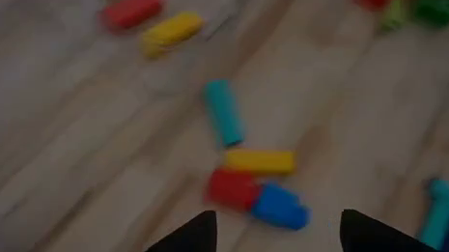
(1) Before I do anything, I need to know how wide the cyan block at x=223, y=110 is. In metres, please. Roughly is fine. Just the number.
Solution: 0.03
